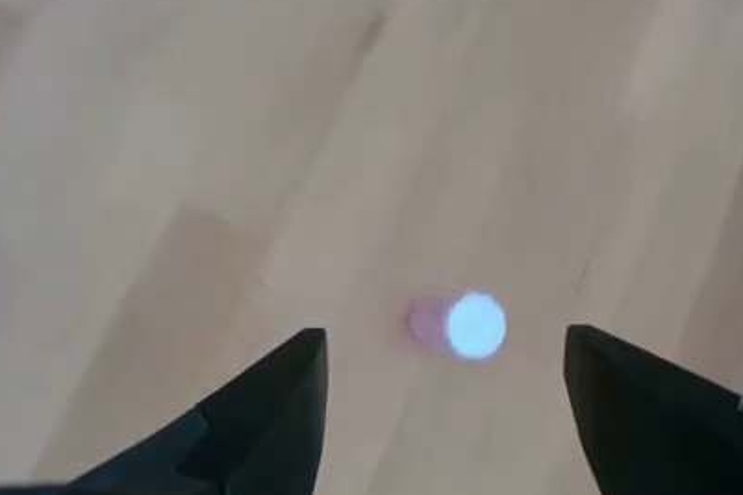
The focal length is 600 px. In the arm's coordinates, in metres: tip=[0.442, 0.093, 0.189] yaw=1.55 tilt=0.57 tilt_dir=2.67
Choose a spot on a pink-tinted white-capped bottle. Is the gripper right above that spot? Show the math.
Pink-tinted white-capped bottle: pixel (460, 327)
Spot straight below the gripper: (308, 349)
Error right in the image ≈ 0.054 m
Error up in the image ≈ 0.010 m
Image right, in the arm's axes = (cos(yaw), sin(yaw)) = (cos(1.55), sin(1.55)) = (0.021, 1.000)
Image up, in the arm's axes = (-sin(yaw), cos(yaw)) = (-1.000, 0.021)
Move = error right * image right + error up * image up = 0.054 * (0.021, 1.000) + 0.010 * (-1.000, 0.021) = (-0.009, 0.054) m
New position = tip + move = (0.442, 0.093) + (-0.009, 0.054) = (0.433, 0.147) m
Length of the move = sqrt((-0.009)^2 + 0.054^2) = 0.055 m
Lined up (within 0.02 m)? 0.055 >= 0.02, so no
